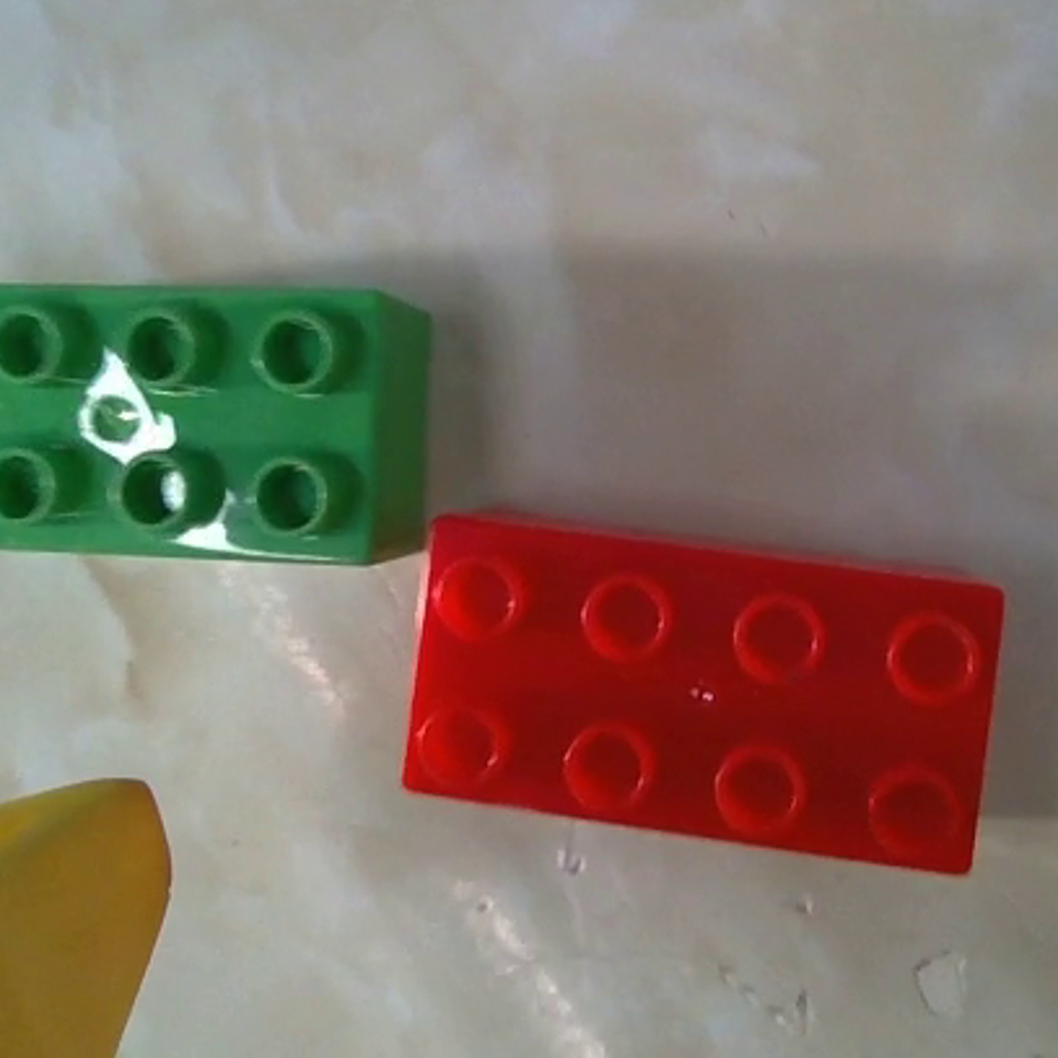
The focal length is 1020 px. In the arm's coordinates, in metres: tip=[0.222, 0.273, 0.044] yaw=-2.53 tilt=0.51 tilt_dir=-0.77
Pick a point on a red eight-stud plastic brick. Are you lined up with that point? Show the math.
Red eight-stud plastic brick: at (701, 693)
Going straight down, the gripper lands at: (682, 783)
Offset right in the image ≈ 0.003 m
Offset up in the image ≈ 0.009 m
Image right, in the arm's axes = (cos(yaw), sin(yaw)) = (cos(-2.53), sin(-2.53)) = (-0.819, -0.574)
Image up, in the arm's axes = (-sin(yaw), cos(yaw)) = (0.574, -0.819)
Move = offset right × image right + offset up × image up = 0.003 × (-0.819, -0.574) + 0.009 × (0.574, -0.819) = (0.003, -0.009) m
Target = tip + move = (0.222, 0.273) + (0.003, -0.009) = (0.225, 0.264) m
Length of the move = √(0.003² + (-0.009)²) = 0.009 m
Lined up (within 0.02 m)? 0.009 < 0.02, so yes
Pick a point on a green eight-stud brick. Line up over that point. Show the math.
Green eight-stud brick: at (138, 423)
Going straight down, the gripper lands at: (682, 783)
Offset right in the image ≈ -0.063 m
Offset up in the image ≈ 0.039 m
Image right, in the arm's axes = (cos(yaw), sin(yaw)) = (cos(-2.53), sin(-2.53)) = (-0.819, -0.574)
Image up, in the arm's axes = (-sin(yaw), cos(yaw)) = (0.574, -0.819)
Move = offset right × image right + offset up × image up = -0.063 × (-0.819, -0.574) + 0.039 × (0.574, -0.819) = (0.074, 0.004) m
Target = tip + move = (0.222, 0.273) + (0.074, 0.004) = (0.296, 0.277) m
Length of the move = √(0.074² + 0.004²) = 0.074 m
Lined up to begin with (within 0.02 m)? 0.074 ≥ 0.02, so no
